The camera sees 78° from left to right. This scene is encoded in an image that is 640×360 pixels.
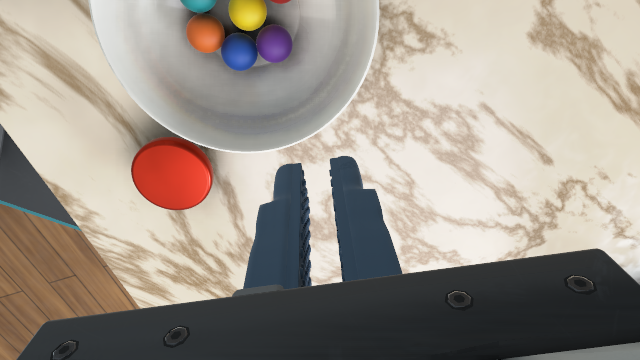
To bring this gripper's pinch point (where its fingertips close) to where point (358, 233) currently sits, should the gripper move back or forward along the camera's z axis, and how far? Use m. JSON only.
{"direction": "back", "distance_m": 0.054}

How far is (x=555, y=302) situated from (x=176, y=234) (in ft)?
1.269

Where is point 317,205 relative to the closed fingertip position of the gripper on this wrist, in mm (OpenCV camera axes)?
(-2, 25, 229)

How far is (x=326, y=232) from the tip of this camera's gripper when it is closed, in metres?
0.250

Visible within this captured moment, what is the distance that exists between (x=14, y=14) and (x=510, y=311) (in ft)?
1.265

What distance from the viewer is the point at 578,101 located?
35.1 cm

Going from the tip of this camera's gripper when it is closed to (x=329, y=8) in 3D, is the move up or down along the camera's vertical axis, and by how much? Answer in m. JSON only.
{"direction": "up", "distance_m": 0.128}

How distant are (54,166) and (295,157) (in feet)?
0.727

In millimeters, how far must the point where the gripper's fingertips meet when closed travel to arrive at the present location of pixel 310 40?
180

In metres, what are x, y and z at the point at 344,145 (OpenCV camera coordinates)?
(0.023, -0.032, 0.363)

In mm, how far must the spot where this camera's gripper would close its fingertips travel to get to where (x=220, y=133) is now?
163

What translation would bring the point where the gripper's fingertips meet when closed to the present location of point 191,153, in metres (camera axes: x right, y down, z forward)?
(-0.106, -0.022, 0.163)

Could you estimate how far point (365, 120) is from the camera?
35.2cm

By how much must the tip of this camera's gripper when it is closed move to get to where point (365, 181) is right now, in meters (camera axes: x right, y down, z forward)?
(0.045, 0.001, 0.218)

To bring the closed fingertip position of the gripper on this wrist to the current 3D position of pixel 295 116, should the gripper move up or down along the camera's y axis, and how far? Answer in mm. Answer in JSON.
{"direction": "up", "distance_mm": 51}

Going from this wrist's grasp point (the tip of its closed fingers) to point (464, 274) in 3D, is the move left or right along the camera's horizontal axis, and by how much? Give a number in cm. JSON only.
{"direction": "right", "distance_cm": 2.8}

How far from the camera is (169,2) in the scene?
289mm

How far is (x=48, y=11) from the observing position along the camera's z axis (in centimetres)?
30.2

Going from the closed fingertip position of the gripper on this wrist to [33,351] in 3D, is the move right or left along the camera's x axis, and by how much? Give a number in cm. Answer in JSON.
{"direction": "left", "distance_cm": 5.2}

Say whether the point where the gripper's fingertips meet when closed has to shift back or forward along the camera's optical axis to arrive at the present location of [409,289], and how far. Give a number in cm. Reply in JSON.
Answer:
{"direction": "back", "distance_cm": 9.1}
